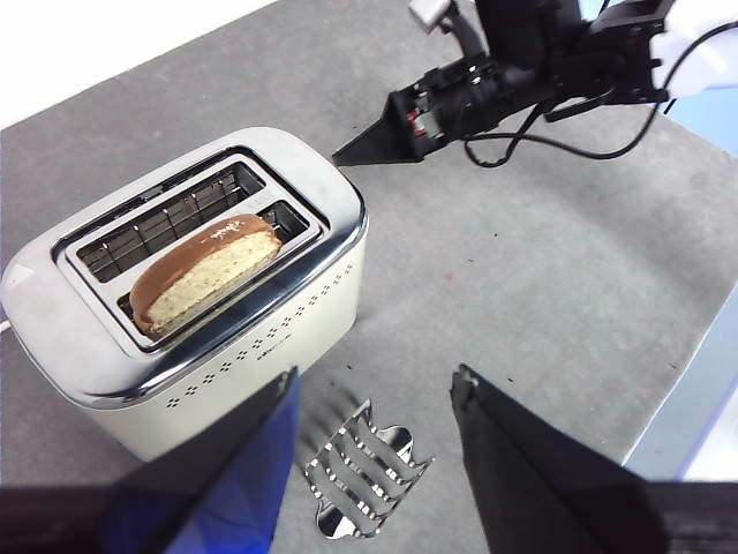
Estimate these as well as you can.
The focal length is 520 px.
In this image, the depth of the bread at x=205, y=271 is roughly 32.9 cm.
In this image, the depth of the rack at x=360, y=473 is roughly 48.0 cm.
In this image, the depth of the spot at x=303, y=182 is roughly 42.2 cm.
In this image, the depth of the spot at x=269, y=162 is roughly 43.1 cm.
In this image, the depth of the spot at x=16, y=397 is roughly 49.2 cm.
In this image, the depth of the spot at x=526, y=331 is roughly 57.4 cm.
